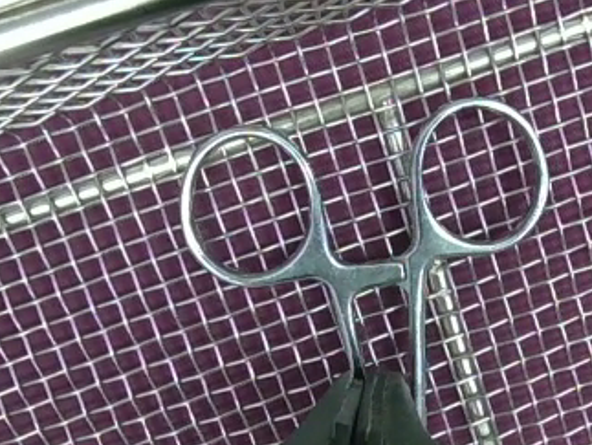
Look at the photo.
* **true distance point x=352, y=372 to point x=167, y=138:** 6cm.
* **range to point x=169, y=13:** 8cm.
* **viewer distance to point x=76, y=414:** 15cm.
